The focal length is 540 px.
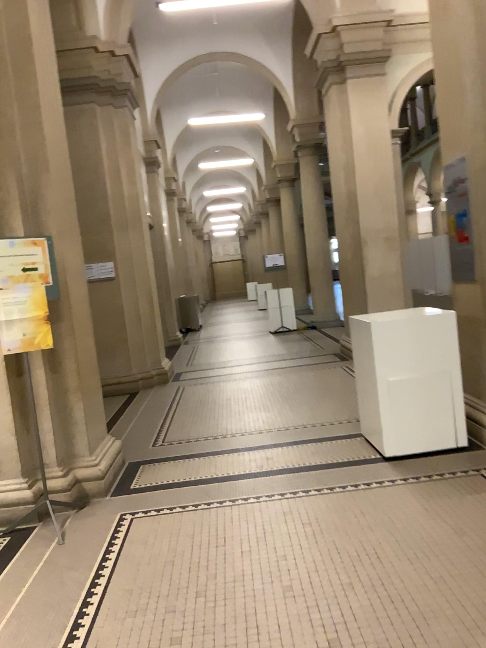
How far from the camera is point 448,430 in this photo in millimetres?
3869

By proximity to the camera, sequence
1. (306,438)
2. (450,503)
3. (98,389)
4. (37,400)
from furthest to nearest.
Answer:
(306,438)
(98,389)
(37,400)
(450,503)

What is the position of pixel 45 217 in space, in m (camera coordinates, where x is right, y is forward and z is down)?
(-1.36, 3.71, -0.71)

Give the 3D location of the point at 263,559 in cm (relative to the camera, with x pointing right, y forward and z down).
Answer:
(10, 269, 118)

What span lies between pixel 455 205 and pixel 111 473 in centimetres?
319

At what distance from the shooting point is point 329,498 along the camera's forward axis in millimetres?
3318

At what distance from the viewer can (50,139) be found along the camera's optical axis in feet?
12.3

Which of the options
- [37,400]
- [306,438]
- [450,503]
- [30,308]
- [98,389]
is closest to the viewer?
[450,503]

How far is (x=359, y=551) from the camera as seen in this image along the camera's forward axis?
2.67 metres

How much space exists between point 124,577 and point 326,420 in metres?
2.61

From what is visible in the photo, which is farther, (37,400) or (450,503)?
(37,400)

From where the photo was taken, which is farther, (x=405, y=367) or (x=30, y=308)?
(x=405, y=367)

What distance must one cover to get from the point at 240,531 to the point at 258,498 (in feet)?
1.43

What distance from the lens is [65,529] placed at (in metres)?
3.29

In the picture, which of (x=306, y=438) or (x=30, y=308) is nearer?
(x=30, y=308)

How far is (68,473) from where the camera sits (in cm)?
369

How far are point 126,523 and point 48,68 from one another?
3052mm

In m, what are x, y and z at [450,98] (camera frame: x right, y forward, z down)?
(1.49, 3.92, -1.61)

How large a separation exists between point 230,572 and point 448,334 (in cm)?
222

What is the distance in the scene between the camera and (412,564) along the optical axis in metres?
2.51

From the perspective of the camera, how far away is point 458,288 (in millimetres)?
4277

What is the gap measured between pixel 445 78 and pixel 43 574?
414 centimetres

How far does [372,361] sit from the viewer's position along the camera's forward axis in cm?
385
